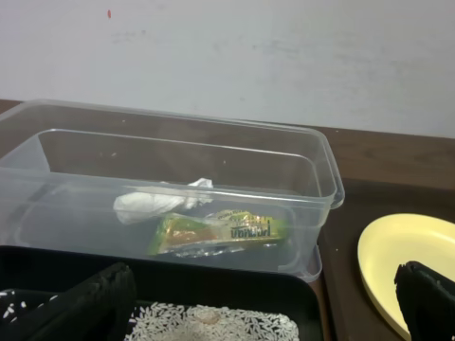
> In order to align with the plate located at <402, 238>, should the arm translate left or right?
right
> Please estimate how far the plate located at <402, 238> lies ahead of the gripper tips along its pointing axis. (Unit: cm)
21.7 cm
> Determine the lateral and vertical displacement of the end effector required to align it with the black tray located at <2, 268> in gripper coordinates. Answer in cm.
left 20.5 cm, down 10.2 cm
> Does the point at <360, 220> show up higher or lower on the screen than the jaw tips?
higher
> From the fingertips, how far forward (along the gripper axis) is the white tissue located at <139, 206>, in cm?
14.1 cm
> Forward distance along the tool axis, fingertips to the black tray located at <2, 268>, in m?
0.109 m
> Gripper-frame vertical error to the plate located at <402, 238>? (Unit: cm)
down 15.6 cm
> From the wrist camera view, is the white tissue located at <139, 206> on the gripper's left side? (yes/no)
yes
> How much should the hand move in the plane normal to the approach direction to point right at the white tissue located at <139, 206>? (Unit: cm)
left 10.2 cm, down 6.4 cm
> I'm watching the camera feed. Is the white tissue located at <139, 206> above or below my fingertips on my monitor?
above
